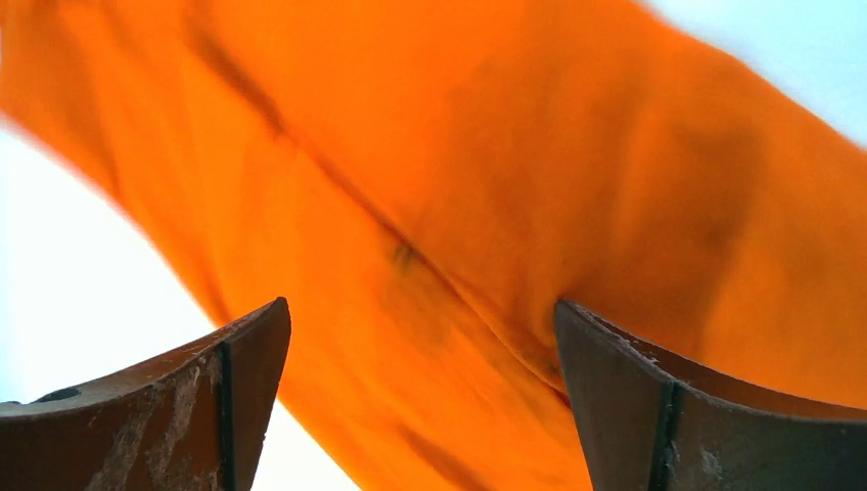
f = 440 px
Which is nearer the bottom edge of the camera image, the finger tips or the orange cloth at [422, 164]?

The finger tips are closer to the bottom edge than the orange cloth at [422, 164].

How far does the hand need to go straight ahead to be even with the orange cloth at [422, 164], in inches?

1.7 inches ahead.

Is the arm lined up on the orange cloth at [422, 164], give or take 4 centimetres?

Yes.

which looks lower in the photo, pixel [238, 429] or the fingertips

In the photo, pixel [238, 429] appears lower than the fingertips.

